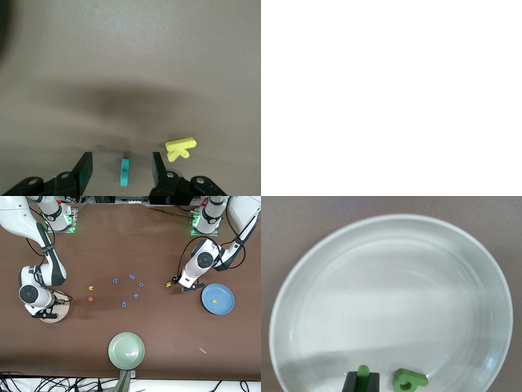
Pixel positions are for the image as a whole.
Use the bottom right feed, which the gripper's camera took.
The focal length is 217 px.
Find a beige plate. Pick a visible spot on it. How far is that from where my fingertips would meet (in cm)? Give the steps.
Where the fingertips would meet: pixel (364, 385), depth ≈ 16.4 cm
Beige plate: pixel (338, 272), depth ≈ 17.0 cm
Forward = object depth − fingertip depth = 17.0 − 16.4 = 0.6 cm
Right of the fingertips ≈ -2.1 cm
Down from the fingertips ≈ -8.7 cm
Straight-line distance = √(forward² + right² + down²) = √(0.6² + (-2.1)² + (-8.7)²) = 9.0 cm
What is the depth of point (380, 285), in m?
0.180
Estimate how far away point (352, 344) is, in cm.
19.2
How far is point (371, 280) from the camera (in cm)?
17.8
